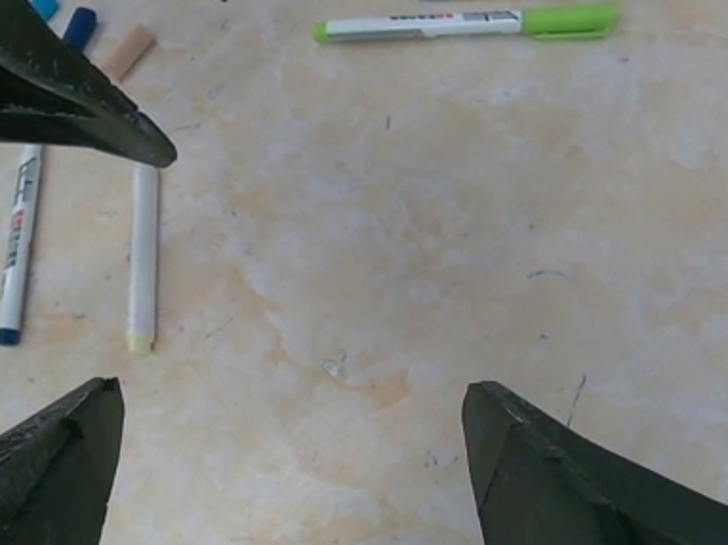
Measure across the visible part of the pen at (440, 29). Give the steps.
Physical size ~ 13.9 cm
Endpoints: (315, 37), (614, 20)
Size in pixels = sqrt((614 - 315)**2 + (37 - 20)**2) = 299 px
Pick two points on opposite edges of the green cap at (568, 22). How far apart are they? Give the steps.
Physical size ~ 4.1 cm
Endpoints: (522, 26), (616, 19)
Size in pixels = sqrt((616 - 522)**2 + (26 - 19)**2) = 94 px
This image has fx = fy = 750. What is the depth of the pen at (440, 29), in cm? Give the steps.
Distance from the camera = focal length * physical size / size in pixels = 750 * 13.9 / 299 = 34.9 cm
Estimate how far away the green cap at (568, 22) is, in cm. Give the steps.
Distance from the camera = focal length * physical size / size in pixels = 750 * 4.1 / 94 = 32.7 cm
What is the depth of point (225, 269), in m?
0.35
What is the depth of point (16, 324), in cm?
36.1
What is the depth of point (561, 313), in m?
0.32
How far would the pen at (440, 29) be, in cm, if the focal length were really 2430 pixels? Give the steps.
Distance from the camera = focal length * physical size / size in pixels = 2430 * 13.9 / 299 = 113.0 cm
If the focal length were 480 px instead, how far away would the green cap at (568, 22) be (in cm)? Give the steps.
Distance from the camera = focal length * physical size / size in pixels = 480 * 4.1 / 94 = 20.9 cm
